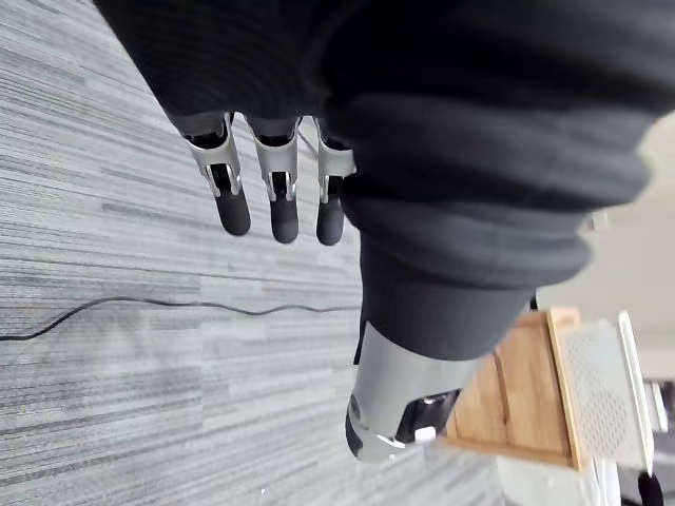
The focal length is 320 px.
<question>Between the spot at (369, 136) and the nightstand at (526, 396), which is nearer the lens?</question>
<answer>the spot at (369, 136)</answer>
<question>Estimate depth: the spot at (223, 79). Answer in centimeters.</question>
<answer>8.1 centimeters</answer>
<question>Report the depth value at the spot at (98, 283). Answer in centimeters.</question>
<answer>55.1 centimeters</answer>
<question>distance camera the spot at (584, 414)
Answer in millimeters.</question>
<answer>945 millimeters</answer>
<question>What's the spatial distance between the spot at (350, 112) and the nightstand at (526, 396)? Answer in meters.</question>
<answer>1.254 meters</answer>
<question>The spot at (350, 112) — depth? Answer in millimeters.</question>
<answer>62 millimeters</answer>
